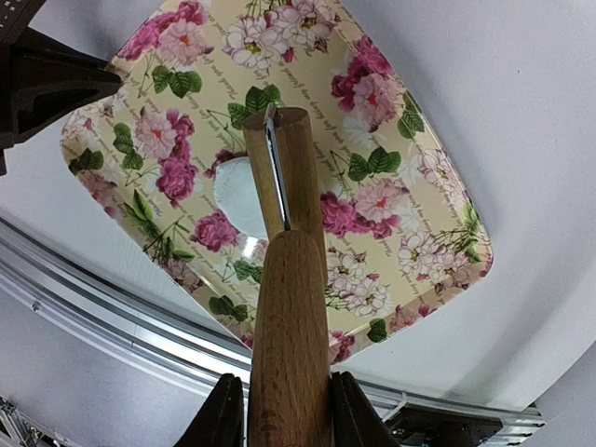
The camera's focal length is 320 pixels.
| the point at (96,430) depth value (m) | 0.39 |
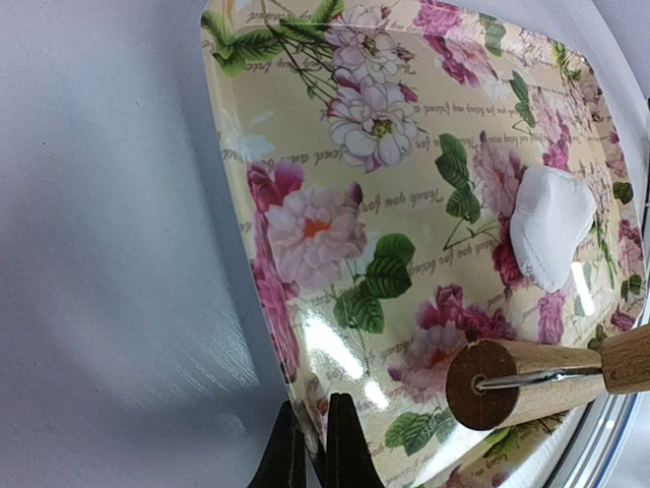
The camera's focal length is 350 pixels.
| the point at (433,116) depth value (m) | 0.13 |
